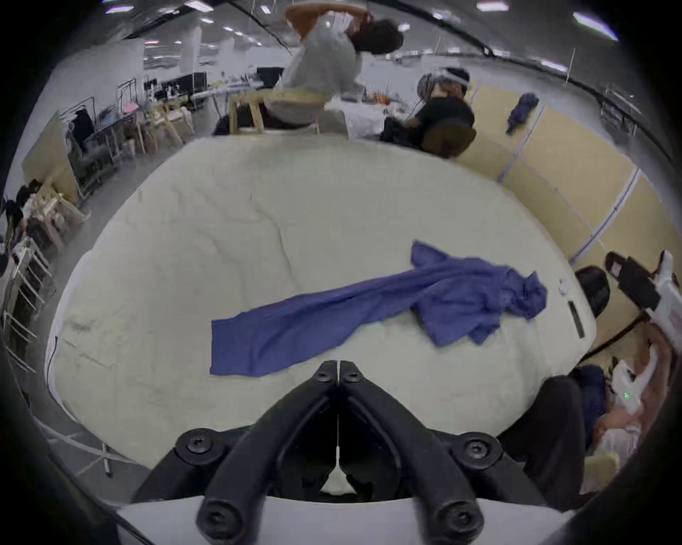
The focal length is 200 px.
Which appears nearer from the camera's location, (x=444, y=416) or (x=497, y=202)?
(x=444, y=416)

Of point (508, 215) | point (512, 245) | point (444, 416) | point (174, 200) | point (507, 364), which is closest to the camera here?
point (444, 416)

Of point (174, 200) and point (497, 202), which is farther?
point (497, 202)

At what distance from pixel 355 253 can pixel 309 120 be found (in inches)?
40.86

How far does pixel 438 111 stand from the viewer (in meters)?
0.921

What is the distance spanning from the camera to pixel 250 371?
0.225 metres

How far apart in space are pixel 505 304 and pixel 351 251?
1.154 ft

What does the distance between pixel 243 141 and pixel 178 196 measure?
434 millimetres

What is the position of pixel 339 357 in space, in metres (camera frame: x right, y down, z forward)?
(-0.002, 0.113, 0.259)

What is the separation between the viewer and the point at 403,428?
0.206ft

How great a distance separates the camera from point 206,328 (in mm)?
243

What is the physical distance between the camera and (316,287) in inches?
12.45

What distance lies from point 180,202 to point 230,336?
39.1cm

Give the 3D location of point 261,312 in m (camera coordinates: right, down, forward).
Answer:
(-0.114, 0.056, 0.274)

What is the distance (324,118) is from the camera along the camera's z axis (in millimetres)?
1450

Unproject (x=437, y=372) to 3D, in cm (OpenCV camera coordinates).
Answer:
(14.5, 15.0, 26.0)

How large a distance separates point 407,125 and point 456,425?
1.664 metres

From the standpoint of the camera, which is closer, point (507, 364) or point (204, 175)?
point (507, 364)

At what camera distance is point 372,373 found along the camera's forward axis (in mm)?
250

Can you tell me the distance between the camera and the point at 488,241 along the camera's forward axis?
0.502 metres

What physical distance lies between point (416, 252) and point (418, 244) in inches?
1.06

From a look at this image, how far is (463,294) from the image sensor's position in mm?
349

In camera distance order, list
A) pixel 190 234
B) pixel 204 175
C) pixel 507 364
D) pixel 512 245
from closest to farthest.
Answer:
pixel 507 364
pixel 190 234
pixel 204 175
pixel 512 245
